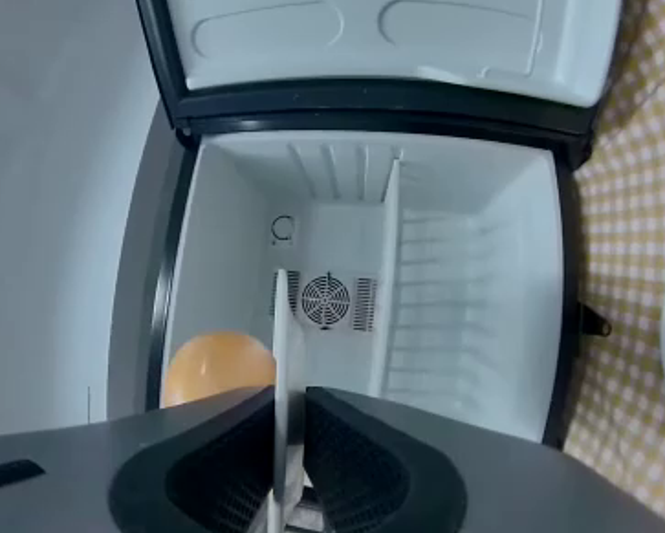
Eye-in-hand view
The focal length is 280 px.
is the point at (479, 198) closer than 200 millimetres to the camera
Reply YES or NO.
NO.
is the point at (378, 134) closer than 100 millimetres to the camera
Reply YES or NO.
NO.
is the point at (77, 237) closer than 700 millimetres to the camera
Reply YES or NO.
NO.
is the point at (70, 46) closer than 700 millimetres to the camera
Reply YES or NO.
NO.
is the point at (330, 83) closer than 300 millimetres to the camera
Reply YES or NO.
YES.
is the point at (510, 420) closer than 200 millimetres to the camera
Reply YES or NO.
NO.
